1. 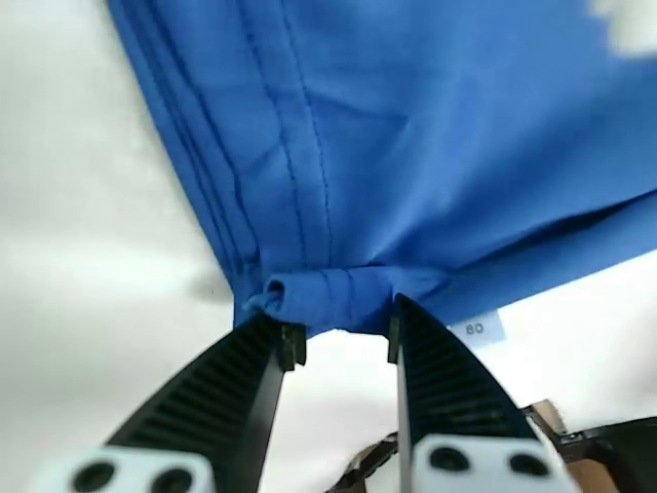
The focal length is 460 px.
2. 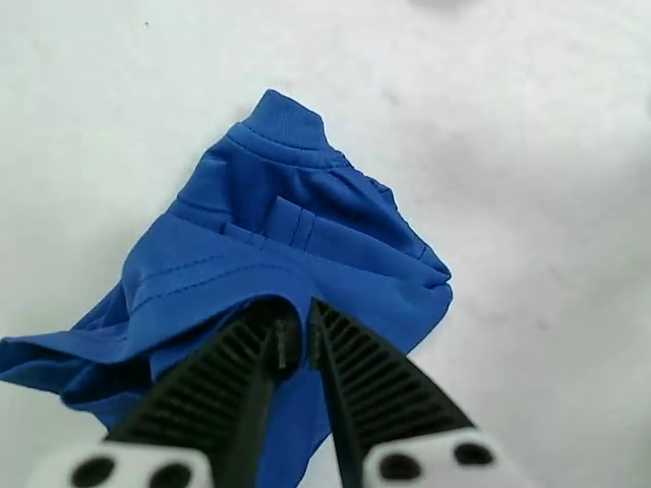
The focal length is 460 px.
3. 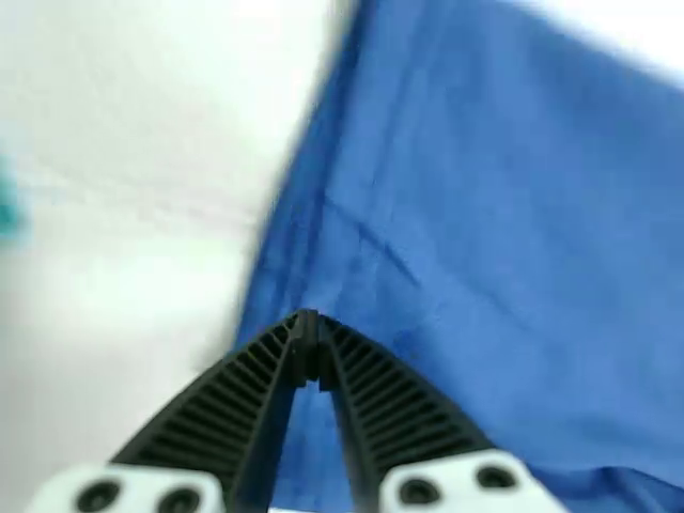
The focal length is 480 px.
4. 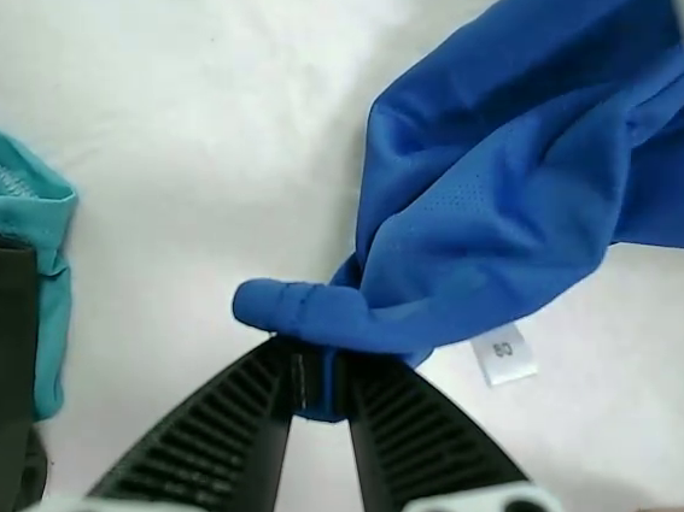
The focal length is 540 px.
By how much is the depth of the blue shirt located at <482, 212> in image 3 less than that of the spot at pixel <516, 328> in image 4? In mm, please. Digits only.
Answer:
60
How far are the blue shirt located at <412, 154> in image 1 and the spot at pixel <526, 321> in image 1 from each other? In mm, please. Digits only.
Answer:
102
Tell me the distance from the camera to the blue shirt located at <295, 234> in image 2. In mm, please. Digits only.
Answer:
188
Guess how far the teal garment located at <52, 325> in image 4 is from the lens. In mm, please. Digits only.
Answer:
213
